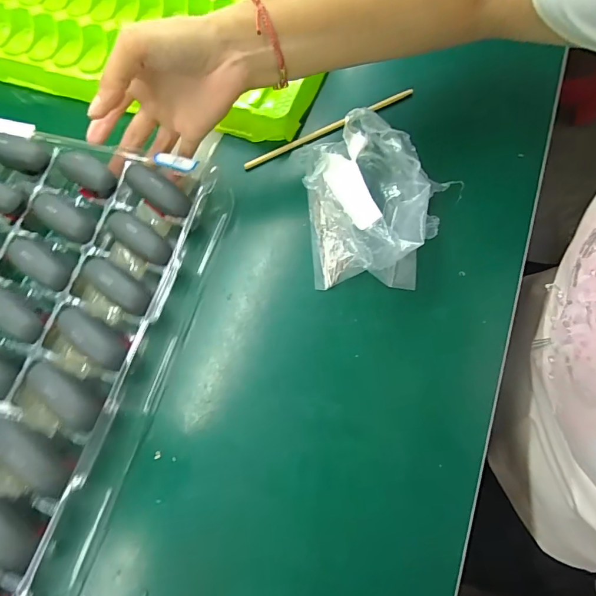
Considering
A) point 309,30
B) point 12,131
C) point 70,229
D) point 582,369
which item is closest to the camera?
point 582,369

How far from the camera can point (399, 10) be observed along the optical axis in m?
0.314

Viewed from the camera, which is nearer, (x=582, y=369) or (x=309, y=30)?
(x=582, y=369)

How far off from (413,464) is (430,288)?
0.141 meters

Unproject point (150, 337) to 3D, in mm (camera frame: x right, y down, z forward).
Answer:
(-120, 32, 336)

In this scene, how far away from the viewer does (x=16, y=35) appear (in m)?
0.465

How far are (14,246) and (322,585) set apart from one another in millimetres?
341

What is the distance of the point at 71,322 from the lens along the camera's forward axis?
0.298 metres

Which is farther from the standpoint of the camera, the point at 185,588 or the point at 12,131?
the point at 12,131

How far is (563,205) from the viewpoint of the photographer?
125.2 centimetres

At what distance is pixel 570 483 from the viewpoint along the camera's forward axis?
1.158 feet

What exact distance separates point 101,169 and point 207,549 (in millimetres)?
304

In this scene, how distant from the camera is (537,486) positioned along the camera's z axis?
15.04 inches

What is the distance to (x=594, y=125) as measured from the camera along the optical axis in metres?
1.231

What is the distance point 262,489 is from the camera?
0.292m

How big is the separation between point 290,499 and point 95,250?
24.5 cm

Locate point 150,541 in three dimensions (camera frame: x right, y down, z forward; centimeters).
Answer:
(-10.0, 16.5, 28.1)

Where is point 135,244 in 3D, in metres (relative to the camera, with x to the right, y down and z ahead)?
(-0.127, -0.042, 0.323)

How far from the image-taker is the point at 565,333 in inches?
11.95

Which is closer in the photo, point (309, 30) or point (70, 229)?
point (309, 30)

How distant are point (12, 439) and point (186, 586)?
15.1 cm

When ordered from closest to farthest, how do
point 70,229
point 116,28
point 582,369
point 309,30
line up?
point 582,369
point 309,30
point 70,229
point 116,28

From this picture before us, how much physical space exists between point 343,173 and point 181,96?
0.140 m
